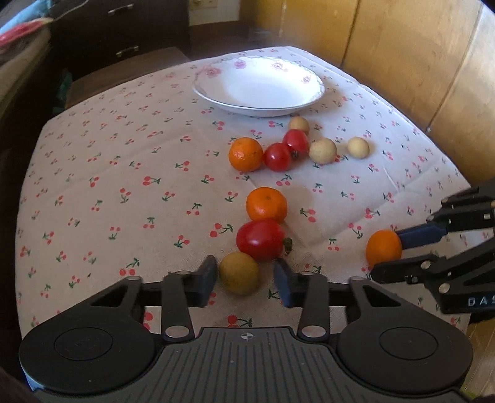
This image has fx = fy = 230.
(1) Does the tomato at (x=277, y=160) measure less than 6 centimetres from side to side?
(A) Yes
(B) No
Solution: A
